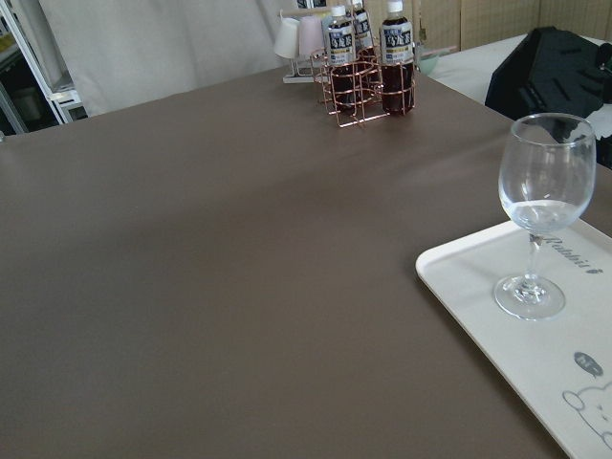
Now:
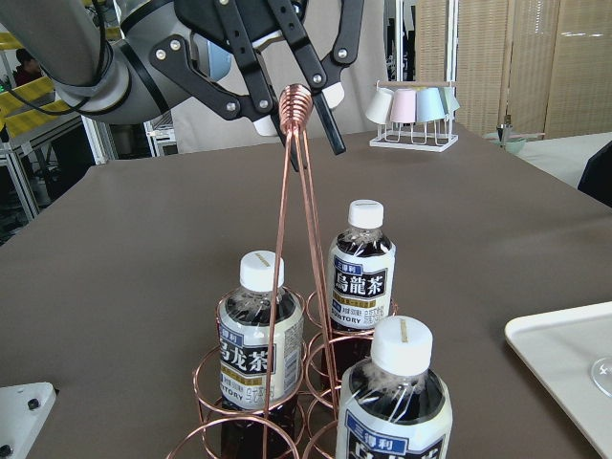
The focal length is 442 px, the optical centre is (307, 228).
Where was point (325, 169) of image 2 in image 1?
[240, 116]
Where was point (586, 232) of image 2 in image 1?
[492, 150]
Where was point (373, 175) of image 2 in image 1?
[289, 117]
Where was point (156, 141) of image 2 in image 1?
[59, 105]
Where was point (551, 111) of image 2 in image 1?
[465, 18]
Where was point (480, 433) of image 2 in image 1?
[396, 370]
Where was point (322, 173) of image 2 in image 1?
[237, 121]
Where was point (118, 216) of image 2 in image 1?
[23, 202]
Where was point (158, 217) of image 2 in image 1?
[67, 197]
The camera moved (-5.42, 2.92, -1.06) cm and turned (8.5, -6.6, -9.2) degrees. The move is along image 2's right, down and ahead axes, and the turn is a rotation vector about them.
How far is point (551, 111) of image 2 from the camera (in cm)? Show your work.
Match in image 1: (465, 18)
Lens distortion: small
With the camera's turn undone = (465, 18) rotated by (-8.5, 6.6, 9.2) degrees = (542, 116)
Parallax in x = 542 - 551 = -9 px, too small to triangulate
Depth by eye ≈ 211.4 cm
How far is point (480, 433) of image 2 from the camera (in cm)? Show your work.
Match in image 1: (396, 370)
Lens distortion: small
With the camera's turn undone = (396, 370) rotated by (-8.5, 6.6, 9.2) degrees = (426, 470)
Parallax in x = 426 - 480 = -54 px
Pixels from centre = 426 - 307 = 119 px
Depth = (focal length · move right - pixels from centre · move ahead) / parallax = (442 · (-5.42) - 119 · (-1.06)) / (-54) = (-2395.64 - (-126.14)) / (-54) = -2269.5 / (-54) = 42.0 cm
